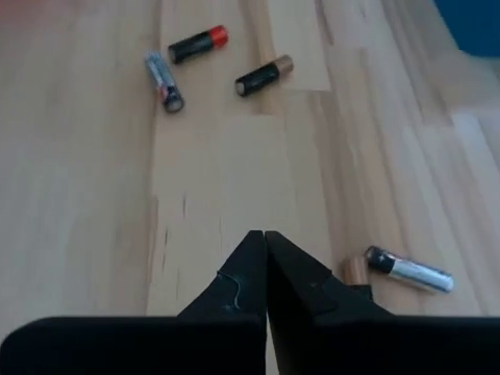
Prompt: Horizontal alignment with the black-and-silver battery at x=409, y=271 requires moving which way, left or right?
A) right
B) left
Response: A)

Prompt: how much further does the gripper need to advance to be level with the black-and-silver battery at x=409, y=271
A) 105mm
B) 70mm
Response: B)

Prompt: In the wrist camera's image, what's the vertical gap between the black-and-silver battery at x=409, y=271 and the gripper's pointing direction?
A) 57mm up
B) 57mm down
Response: B)

